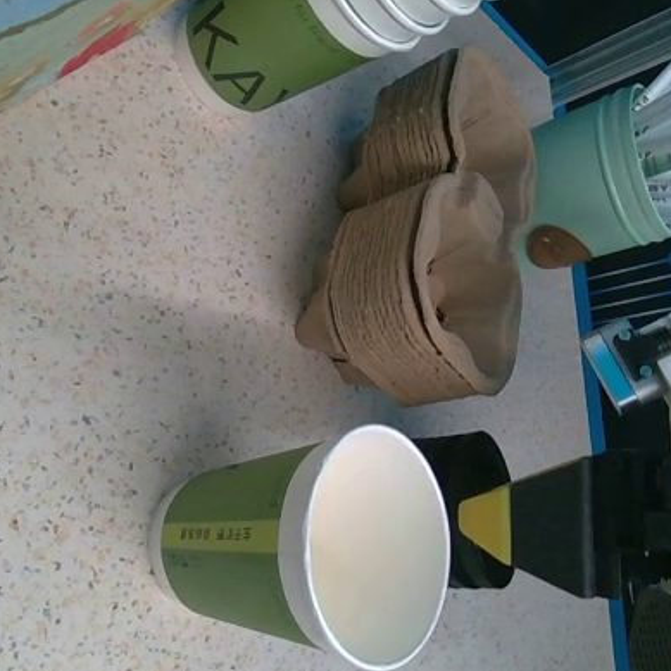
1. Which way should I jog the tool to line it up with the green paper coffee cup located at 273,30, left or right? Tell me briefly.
That's left.
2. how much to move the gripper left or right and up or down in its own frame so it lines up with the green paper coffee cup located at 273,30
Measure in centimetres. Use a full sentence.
It's 1.8 cm left and 7.6 cm up in the gripper's frame.
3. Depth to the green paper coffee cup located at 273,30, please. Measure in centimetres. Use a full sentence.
The camera is 31.2 cm from the green paper coffee cup located at 273,30.
